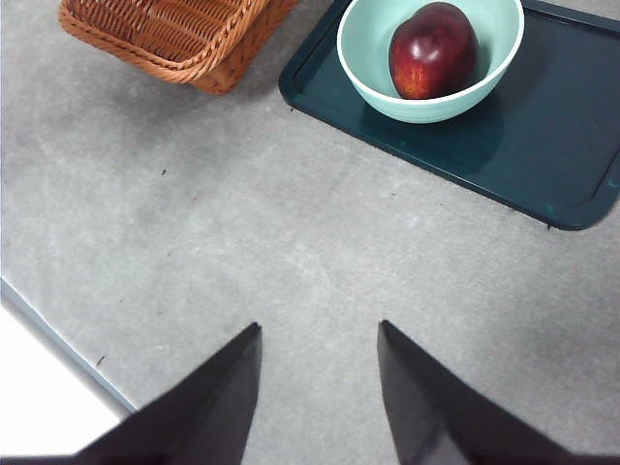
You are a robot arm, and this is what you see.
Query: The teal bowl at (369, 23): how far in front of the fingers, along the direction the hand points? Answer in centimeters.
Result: roughly 25.5 cm
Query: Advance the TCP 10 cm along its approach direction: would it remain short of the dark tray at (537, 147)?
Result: yes
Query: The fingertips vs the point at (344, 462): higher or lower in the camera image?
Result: higher
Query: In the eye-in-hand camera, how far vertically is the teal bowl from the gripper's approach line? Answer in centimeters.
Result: up 9.8 cm
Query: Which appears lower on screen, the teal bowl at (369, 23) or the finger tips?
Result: the finger tips
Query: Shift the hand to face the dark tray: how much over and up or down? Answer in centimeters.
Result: right 15.0 cm and up 1.7 cm
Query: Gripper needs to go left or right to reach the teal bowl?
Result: right
